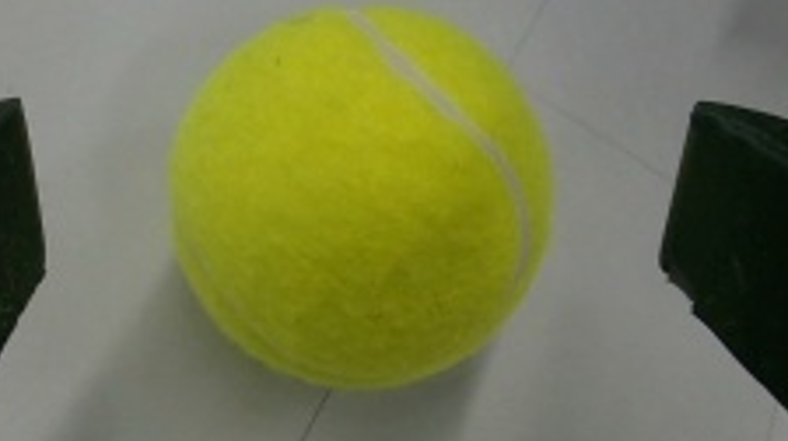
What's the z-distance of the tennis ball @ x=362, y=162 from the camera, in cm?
10.5 cm

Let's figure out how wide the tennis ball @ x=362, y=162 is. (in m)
0.060 m

